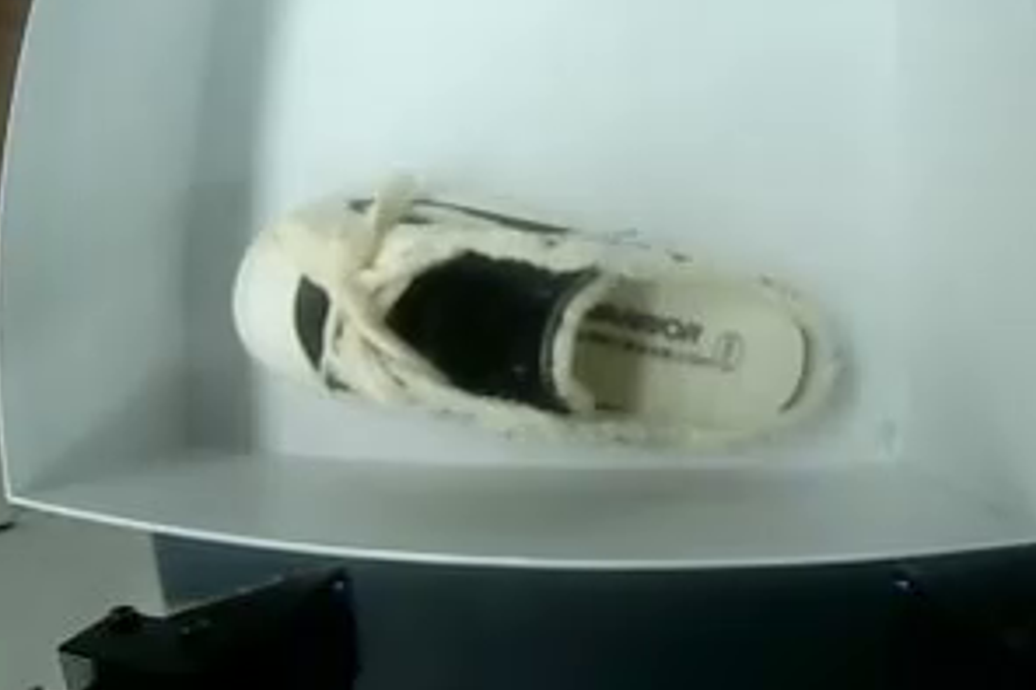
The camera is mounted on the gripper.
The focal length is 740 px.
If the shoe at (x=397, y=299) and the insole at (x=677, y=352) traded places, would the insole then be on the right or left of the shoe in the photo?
left
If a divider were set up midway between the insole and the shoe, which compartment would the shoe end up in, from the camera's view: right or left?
left
